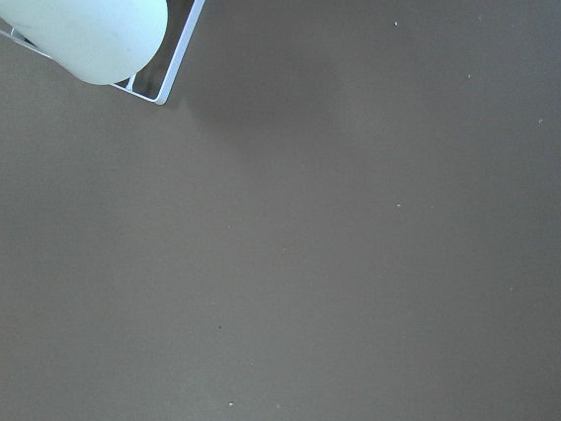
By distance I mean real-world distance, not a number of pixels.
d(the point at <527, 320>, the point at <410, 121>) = 0.174 m
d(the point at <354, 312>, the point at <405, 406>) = 0.083 m
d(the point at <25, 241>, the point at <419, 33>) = 0.360 m
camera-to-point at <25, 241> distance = 0.393 m
